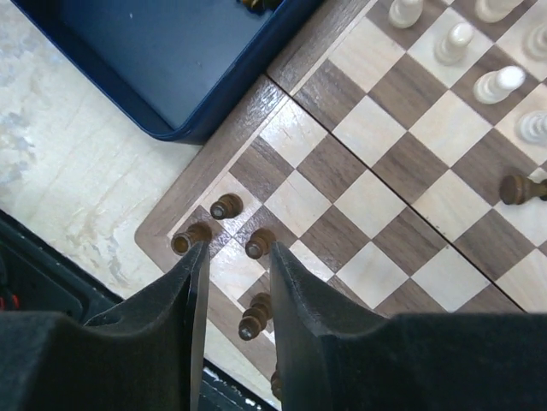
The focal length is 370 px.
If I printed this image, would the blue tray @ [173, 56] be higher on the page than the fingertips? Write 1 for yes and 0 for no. 1
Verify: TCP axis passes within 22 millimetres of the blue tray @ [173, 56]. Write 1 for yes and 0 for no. 0
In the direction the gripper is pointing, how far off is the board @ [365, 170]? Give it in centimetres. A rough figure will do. 7
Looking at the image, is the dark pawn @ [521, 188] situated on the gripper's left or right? right
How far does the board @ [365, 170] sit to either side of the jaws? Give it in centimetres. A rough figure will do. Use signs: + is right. 7
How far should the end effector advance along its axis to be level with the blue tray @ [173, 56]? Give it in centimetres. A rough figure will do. 17
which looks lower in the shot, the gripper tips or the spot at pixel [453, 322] the spot at pixel [453, 322]
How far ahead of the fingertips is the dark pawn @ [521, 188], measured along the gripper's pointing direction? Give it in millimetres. 40
